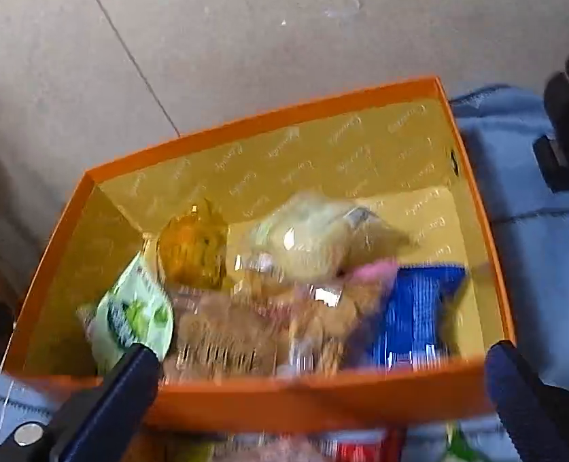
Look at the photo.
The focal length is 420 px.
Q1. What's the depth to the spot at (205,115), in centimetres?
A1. 44 centimetres

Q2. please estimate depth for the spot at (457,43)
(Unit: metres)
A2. 0.32 metres

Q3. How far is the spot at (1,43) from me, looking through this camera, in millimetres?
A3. 383 millimetres

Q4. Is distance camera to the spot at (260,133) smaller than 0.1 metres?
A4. no

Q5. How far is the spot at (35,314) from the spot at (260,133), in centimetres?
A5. 24 centimetres

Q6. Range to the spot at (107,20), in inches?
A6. 14 inches

